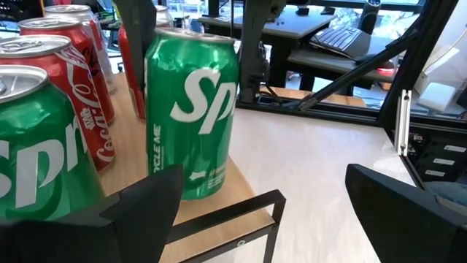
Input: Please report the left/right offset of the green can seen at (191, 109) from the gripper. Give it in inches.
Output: left: 1.5 in
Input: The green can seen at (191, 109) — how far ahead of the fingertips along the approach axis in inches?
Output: about 2.0 in
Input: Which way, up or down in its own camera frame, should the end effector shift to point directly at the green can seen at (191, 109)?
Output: up
